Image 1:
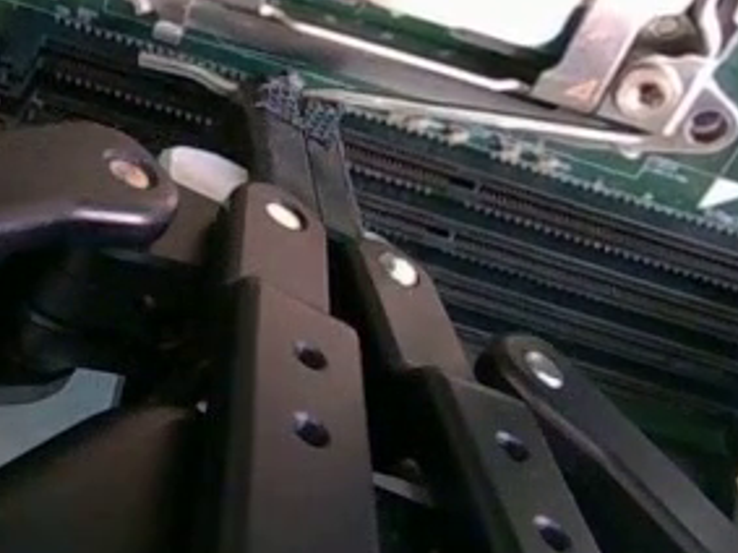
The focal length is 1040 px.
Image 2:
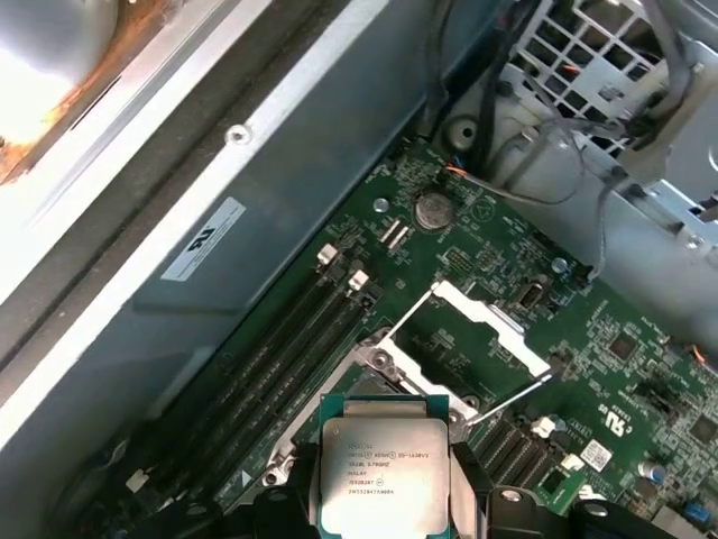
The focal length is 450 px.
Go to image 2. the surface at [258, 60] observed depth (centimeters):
9
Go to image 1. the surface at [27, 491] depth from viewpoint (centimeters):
7
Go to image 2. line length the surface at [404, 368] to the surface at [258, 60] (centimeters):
17
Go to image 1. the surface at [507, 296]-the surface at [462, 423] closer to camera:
surface at [462, 423]
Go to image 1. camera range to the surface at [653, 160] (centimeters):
16
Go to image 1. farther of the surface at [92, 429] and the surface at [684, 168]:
surface at [684, 168]
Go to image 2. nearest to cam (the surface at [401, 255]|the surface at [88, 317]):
surface at [88, 317]
